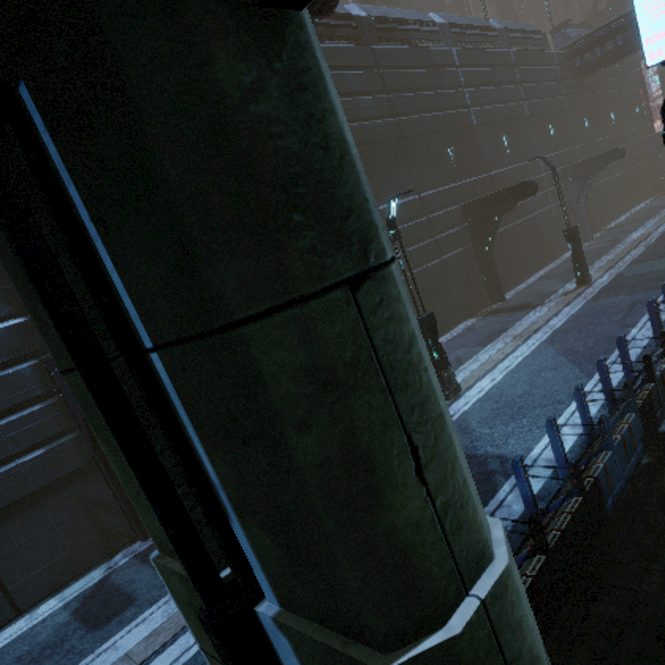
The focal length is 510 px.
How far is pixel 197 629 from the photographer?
286 centimetres

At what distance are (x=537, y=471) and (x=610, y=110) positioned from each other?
39.7m

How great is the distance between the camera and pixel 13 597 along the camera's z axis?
1152 cm

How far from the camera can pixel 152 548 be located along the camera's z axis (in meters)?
12.2

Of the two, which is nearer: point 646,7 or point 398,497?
point 398,497

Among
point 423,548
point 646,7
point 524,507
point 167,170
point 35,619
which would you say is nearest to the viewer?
point 167,170

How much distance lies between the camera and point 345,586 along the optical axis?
1.53 metres

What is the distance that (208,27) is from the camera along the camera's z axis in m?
1.29

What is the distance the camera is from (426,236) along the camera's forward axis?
21677 millimetres

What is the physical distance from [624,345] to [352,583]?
33.9 feet

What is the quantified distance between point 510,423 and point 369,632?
10.3m

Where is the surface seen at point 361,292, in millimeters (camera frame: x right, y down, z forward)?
(95, -113, 1492)

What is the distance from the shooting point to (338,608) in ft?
5.33

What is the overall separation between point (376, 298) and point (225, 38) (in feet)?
2.46

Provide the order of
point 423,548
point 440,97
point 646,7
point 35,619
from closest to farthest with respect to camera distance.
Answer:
point 423,548 → point 646,7 → point 35,619 → point 440,97

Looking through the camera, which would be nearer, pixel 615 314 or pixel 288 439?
pixel 288 439

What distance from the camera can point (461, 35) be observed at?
1046 inches

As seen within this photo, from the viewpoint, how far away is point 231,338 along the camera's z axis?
1426mm

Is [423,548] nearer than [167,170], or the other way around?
[167,170]

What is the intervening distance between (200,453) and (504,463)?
8701 mm

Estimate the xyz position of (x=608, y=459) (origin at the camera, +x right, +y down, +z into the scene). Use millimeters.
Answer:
(4116, 1902, 6959)

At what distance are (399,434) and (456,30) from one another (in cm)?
2948

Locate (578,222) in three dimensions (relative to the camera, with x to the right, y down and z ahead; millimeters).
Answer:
(15857, -6971, 31168)
